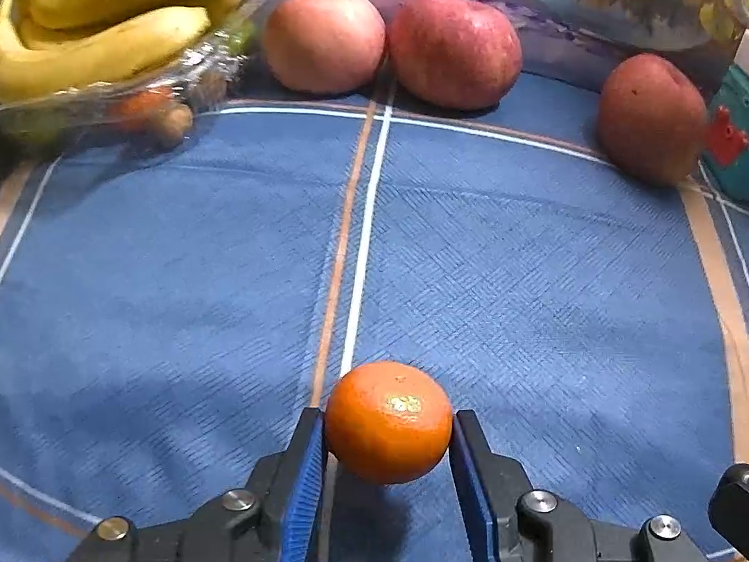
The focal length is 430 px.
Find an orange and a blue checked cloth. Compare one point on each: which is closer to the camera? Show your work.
Orange: at (389, 418), depth ≈ 10.9 cm
Blue checked cloth: at (131, 327), depth ≈ 16.0 cm
Comparison: 10.9 < 16.0
Closer: orange
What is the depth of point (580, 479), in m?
0.146
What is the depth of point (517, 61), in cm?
20.7
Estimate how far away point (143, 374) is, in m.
0.152
